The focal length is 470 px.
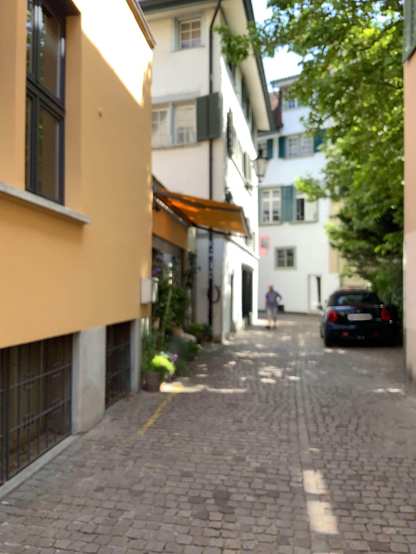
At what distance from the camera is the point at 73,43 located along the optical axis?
4516 mm

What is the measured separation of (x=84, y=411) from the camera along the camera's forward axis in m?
4.55

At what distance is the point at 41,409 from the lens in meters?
3.94

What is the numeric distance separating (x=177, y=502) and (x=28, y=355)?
1.58 metres

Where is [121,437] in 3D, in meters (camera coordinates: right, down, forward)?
(-0.81, 1.51, 4.34)

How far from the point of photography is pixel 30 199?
3.44m

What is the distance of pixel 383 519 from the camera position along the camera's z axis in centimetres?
291

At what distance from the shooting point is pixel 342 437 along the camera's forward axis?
14.5 ft

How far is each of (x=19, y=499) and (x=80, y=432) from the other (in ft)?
4.44

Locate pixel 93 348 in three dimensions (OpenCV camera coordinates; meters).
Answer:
(-1.17, 0.74, 4.72)

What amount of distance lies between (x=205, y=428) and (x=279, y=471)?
1.20 m

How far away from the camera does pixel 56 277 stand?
3939mm

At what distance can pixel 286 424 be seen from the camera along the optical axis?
4.85 m

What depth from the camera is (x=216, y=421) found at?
16.1 ft

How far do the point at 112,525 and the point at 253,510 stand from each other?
2.92ft

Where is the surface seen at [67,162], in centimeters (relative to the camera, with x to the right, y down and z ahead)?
(-136, -109, 447)
